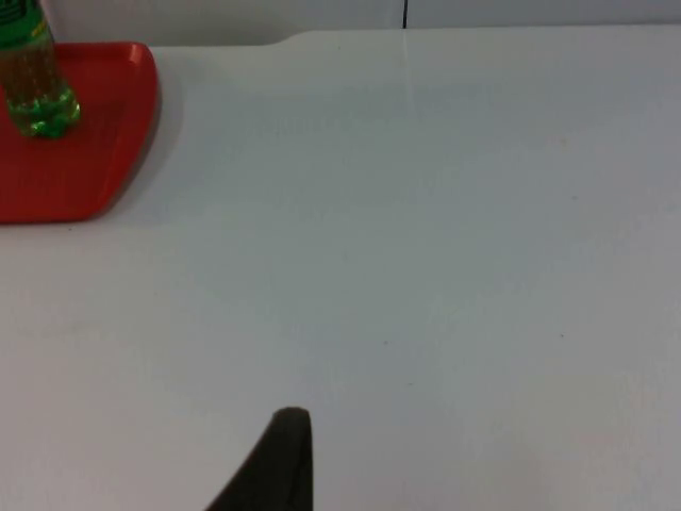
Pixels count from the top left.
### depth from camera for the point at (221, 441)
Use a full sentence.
The depth of the point at (221, 441) is 41.6 cm.

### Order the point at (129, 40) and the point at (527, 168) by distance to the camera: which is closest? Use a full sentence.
Looking at the point at (129, 40) and the point at (527, 168), what sits nearer the lens is the point at (527, 168).

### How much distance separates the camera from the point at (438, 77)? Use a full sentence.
The point at (438, 77) is at a depth of 67.2 cm.

